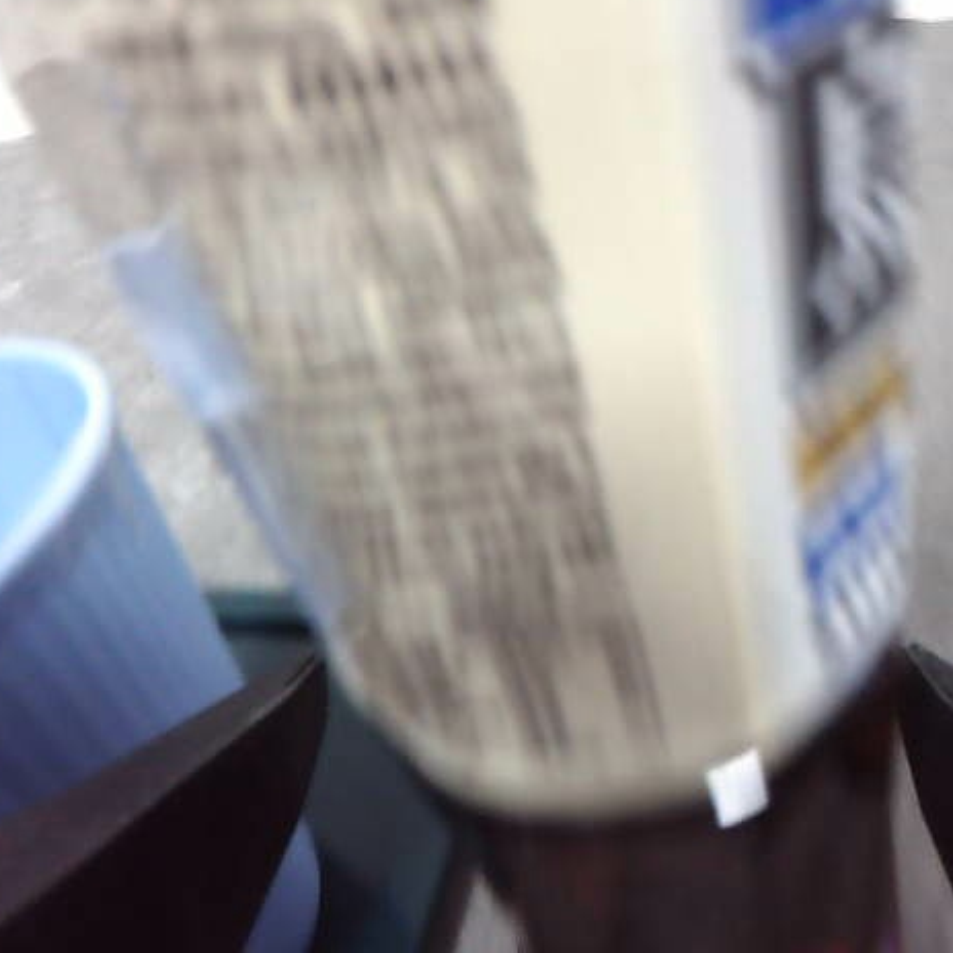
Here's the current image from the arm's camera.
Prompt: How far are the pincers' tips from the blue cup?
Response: About 64 mm.

